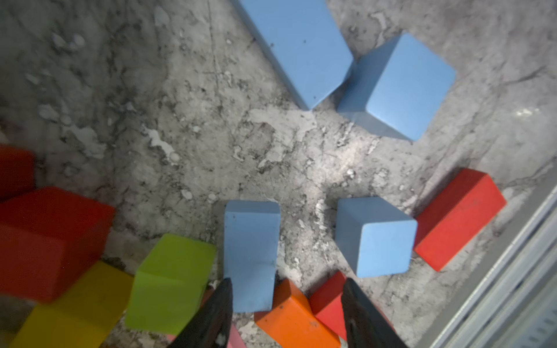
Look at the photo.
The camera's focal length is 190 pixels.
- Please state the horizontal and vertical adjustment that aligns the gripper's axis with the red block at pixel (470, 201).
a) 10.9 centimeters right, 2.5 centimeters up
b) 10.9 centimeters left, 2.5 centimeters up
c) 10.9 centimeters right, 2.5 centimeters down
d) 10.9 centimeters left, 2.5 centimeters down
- a)
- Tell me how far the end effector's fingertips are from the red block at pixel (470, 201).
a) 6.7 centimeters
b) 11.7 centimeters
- b)
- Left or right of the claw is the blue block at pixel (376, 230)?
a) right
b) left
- a)
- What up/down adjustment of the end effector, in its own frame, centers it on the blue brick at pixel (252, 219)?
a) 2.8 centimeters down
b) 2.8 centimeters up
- b)
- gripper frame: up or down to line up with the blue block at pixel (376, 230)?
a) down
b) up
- b)
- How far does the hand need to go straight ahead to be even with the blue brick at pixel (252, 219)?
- 1.4 centimeters
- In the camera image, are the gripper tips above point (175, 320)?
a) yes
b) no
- a)
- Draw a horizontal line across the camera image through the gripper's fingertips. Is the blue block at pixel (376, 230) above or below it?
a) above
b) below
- a)
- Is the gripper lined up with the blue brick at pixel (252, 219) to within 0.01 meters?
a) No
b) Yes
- a)
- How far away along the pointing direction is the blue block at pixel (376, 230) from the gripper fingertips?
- 0.9 centimeters
